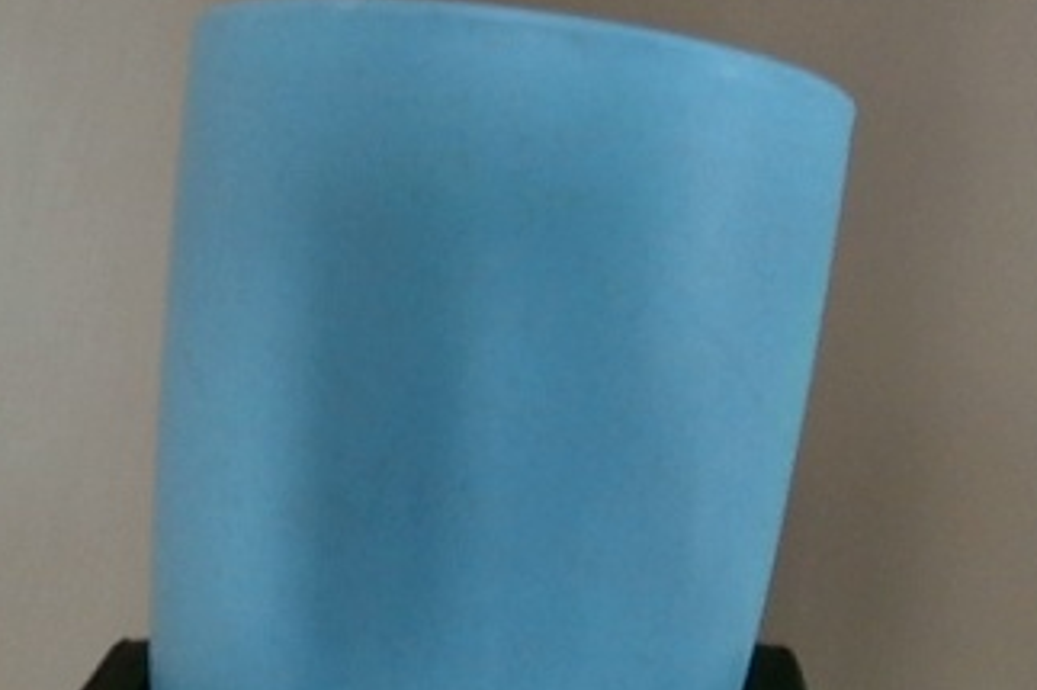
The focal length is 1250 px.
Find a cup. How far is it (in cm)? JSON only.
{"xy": [502, 258], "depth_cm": 10.7}
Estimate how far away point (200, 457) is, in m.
0.12
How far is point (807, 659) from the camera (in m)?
0.43
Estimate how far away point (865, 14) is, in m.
0.41
